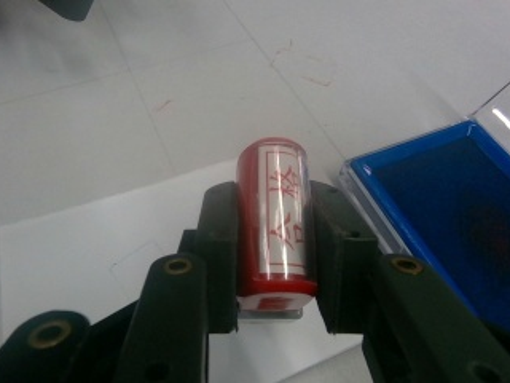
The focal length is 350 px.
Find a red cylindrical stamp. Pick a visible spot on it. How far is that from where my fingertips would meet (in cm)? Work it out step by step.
Where the fingertips would meet: at (267, 211), depth ≈ 11.2 cm
Red cylindrical stamp: at (276, 273), depth ≈ 8.2 cm
Forward = object depth − fingertip depth = 8.2 − 11.2 = -3.0 cm
Right of the fingertips ≈ 0.0 cm
Down from the fingertips ≈ 1.3 cm
Distance = √(forward² + right² + down²) = √((-3.0)² + 0.0² + 1.3²) = 3.3 cm
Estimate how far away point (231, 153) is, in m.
0.198
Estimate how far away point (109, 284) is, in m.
0.152
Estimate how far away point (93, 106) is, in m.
0.212
